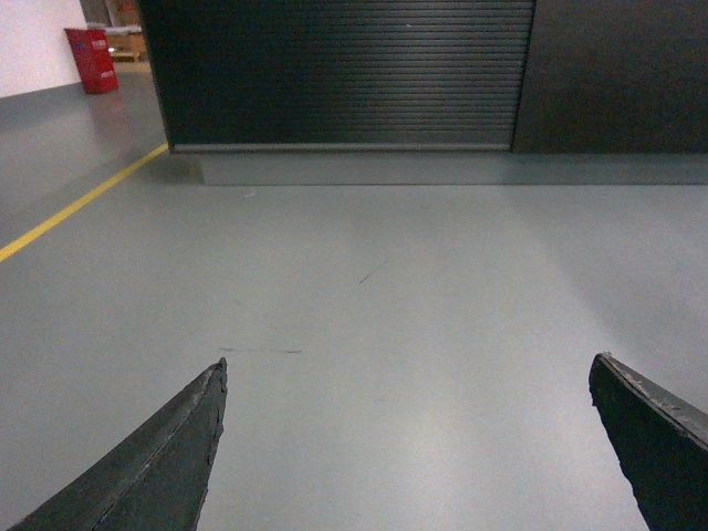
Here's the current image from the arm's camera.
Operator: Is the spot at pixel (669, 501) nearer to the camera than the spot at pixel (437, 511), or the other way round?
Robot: The spot at pixel (669, 501).
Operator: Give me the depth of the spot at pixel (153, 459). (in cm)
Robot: 7.1 cm.
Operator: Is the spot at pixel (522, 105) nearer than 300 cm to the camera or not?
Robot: Yes.
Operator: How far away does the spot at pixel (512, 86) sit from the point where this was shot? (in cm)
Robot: 163.6 cm.
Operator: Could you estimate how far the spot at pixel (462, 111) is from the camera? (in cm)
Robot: 169.3 cm.
